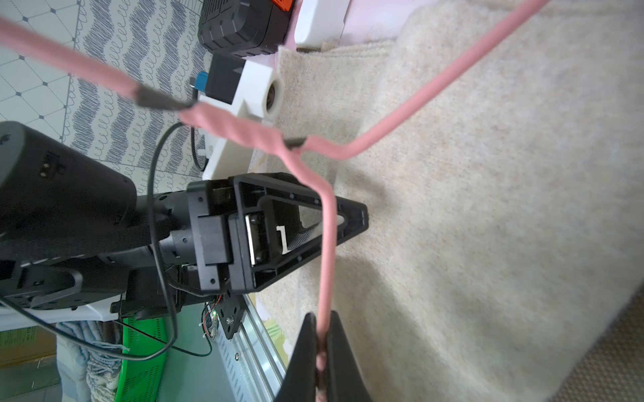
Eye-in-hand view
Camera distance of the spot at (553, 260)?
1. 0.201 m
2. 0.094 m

2. 0.094 m

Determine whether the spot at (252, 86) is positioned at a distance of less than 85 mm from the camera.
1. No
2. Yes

1. No

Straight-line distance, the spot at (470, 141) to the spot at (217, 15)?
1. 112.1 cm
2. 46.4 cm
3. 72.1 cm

2. 46.4 cm

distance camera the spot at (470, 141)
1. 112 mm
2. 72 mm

1. 112 mm

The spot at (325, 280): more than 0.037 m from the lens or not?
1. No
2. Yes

2. Yes

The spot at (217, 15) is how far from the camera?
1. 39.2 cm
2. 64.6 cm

1. 39.2 cm

